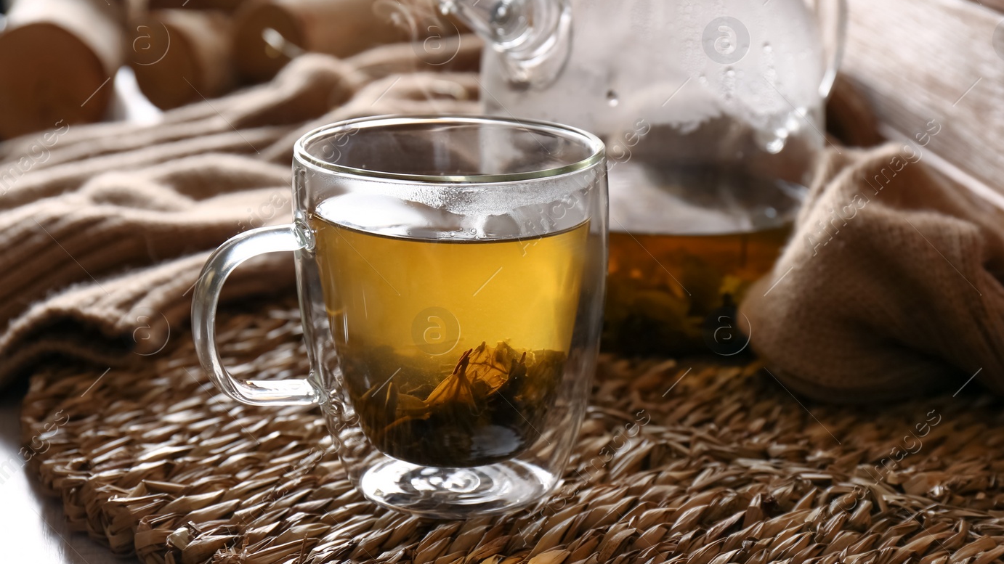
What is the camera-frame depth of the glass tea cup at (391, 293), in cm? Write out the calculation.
Edges: (192, 317), (602, 317)
Actual span across the line of sight ≈ 16.7 cm
Span in pixels = 602 - 192 = 410 px
Focal length ≈ 1130 px
Depth = focal length · actual span / span in pixels = 1130 · 16.7 / 410 = 46.0 cm
